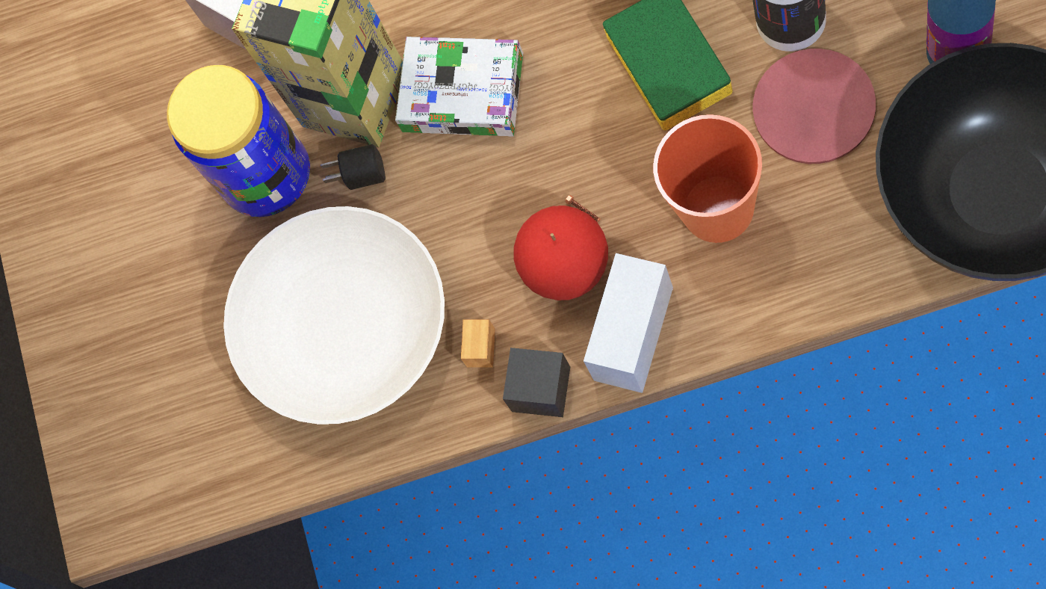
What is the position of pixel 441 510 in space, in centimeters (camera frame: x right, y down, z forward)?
(-9.6, 25.6, 249.7)

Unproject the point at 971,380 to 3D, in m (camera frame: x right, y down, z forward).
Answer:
(0.518, 0.100, 2.436)

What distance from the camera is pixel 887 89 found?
1629 millimetres

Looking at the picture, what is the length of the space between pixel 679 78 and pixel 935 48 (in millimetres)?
195

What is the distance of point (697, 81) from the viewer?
1628 mm

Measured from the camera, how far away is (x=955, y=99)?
5.219ft

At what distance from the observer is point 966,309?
2.462 metres

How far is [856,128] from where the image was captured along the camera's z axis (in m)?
1.620

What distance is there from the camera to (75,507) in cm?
164.1

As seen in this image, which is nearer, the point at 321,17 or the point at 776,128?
the point at 321,17

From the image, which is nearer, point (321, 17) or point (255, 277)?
point (321, 17)

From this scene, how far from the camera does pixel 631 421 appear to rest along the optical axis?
2.490 metres

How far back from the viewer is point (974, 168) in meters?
1.595

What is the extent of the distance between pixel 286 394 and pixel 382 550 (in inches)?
35.61

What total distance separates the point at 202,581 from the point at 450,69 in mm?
611

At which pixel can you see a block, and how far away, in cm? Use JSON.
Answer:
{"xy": [477, 343], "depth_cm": 159.7}

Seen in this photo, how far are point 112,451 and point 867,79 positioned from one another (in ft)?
2.149
